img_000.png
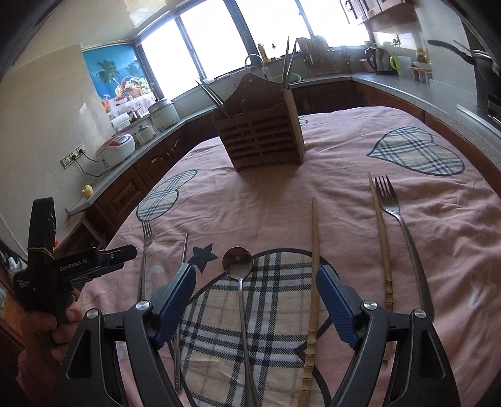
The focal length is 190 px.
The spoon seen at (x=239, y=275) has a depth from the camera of 0.189 metres.
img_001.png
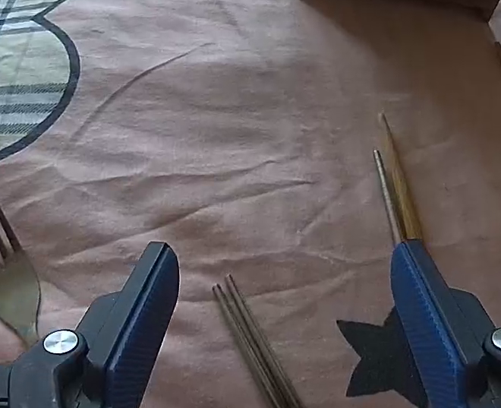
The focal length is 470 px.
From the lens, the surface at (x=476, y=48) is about 0.277 metres away.
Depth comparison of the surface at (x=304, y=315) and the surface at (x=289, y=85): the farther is the surface at (x=289, y=85).
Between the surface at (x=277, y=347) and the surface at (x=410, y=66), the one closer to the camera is the surface at (x=277, y=347).
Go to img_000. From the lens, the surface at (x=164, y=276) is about 0.221 metres away.
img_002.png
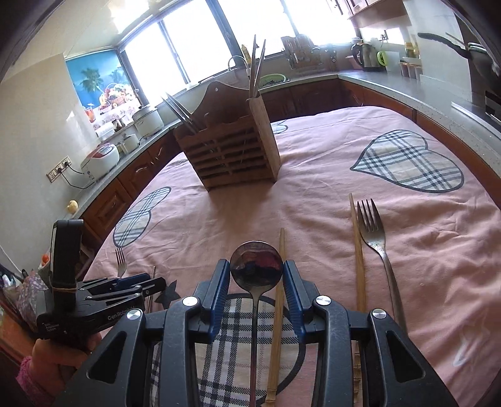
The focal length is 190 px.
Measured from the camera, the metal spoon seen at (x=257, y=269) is 0.113 metres away.
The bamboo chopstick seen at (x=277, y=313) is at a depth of 0.144 metres.
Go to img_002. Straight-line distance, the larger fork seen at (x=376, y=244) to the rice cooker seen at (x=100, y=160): 1.417 metres.
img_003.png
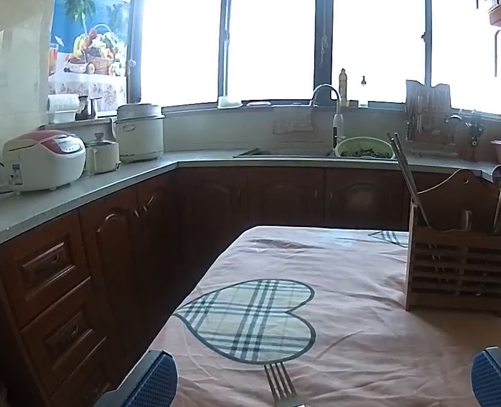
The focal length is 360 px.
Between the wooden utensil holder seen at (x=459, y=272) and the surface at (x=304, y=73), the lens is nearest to the wooden utensil holder seen at (x=459, y=272).
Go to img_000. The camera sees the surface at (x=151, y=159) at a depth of 1.130 metres.
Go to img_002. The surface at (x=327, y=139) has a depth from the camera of 0.330 metres.
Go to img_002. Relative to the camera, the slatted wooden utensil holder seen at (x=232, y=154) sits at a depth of 0.276 metres.
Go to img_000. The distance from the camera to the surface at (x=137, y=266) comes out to 0.254 metres.
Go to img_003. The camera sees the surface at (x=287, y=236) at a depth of 0.769 metres.
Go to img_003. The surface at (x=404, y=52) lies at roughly 2.259 metres from the camera.
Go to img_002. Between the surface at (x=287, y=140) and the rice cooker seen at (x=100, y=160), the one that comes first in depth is the surface at (x=287, y=140).
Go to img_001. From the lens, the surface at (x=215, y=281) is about 0.196 metres away.
